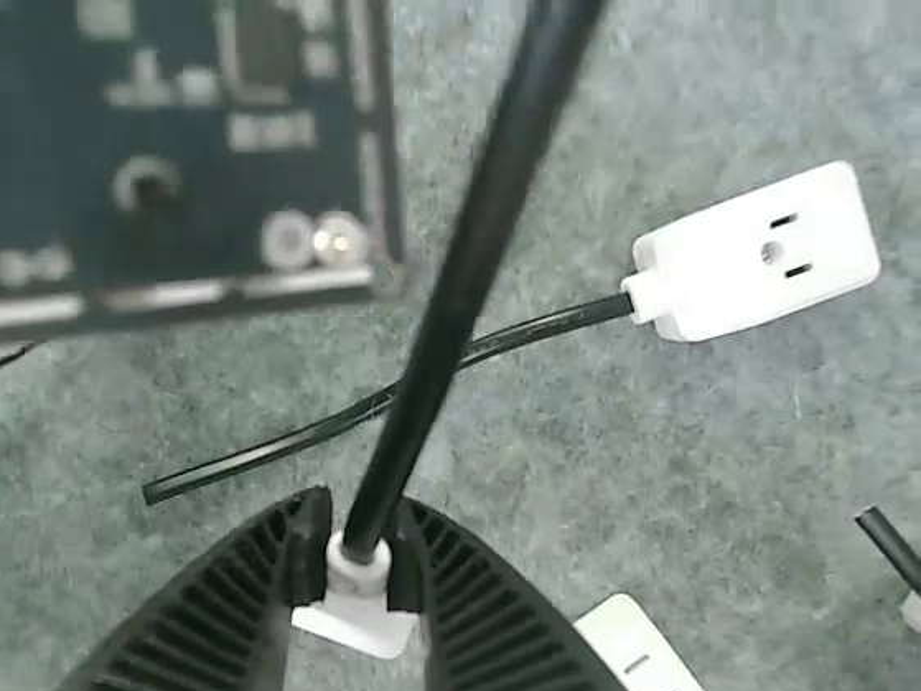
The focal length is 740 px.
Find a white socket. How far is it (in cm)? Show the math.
Pixel: (757, 253)
Opposite edges: (631, 304), (867, 216)
Apparent span = sqrt((867 - 631)^2 + (304 - 216)^2) = 252 px
Real span ≈ 5.7 cm
Distance = focal length * real span / apparent span = 740 * 5.7 / 252 = 16.7 cm
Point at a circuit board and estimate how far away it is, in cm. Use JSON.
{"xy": [147, 149], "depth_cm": 5.4}
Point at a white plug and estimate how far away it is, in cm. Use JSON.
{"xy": [358, 624], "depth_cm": 12.5}
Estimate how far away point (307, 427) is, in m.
0.193
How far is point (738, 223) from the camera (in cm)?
17.2
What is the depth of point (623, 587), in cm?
20.1
